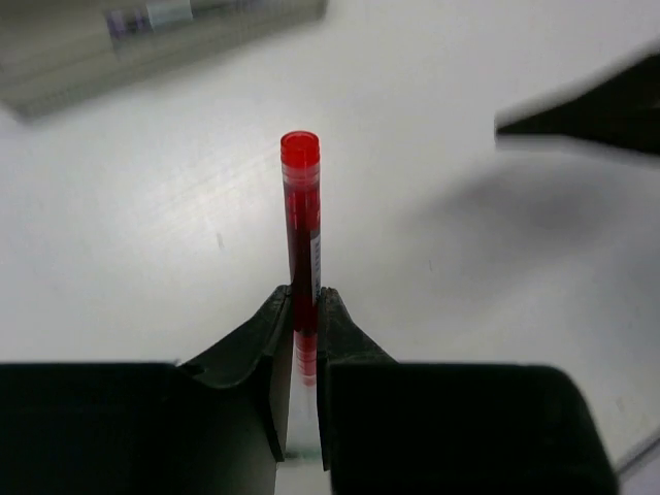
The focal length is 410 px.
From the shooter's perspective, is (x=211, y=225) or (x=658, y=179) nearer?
(x=211, y=225)

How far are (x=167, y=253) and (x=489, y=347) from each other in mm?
267

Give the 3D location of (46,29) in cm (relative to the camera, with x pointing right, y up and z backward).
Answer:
(-19.2, 15.5, -27.9)

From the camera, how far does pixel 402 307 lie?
32.3 cm

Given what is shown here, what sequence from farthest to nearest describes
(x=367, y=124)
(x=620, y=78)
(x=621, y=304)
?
(x=621, y=304)
(x=367, y=124)
(x=620, y=78)

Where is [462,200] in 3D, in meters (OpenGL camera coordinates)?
(0.115, 0.042, -0.331)

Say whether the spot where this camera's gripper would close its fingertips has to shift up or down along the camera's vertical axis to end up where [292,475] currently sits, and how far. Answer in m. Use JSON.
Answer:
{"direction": "down", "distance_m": 0.155}

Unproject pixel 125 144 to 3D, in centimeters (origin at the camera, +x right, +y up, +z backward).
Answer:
(-14.2, 7.7, -28.9)

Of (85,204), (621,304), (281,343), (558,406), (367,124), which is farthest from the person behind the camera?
(621,304)

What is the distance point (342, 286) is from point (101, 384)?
0.933 feet

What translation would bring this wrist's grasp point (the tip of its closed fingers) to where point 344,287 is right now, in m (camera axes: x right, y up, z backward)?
(0.023, -0.011, -0.166)

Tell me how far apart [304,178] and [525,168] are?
299 mm

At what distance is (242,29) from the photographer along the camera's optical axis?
0.991 feet

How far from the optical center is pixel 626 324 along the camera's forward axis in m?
0.36

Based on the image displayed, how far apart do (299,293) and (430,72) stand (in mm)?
267

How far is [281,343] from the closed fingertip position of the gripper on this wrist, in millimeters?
58

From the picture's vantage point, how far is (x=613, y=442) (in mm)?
354

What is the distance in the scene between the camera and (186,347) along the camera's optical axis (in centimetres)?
29.6

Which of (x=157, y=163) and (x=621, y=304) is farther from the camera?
(x=621, y=304)

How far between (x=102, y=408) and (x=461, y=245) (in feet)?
1.07

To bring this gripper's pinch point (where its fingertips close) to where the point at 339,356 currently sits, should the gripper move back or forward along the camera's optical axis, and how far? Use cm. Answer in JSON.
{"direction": "back", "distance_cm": 6.6}

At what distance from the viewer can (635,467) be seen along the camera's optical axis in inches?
13.93

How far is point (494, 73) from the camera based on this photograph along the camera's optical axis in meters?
0.34

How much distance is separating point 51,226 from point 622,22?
19.61 inches

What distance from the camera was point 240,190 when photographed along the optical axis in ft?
0.99

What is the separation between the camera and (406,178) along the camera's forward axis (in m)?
0.32
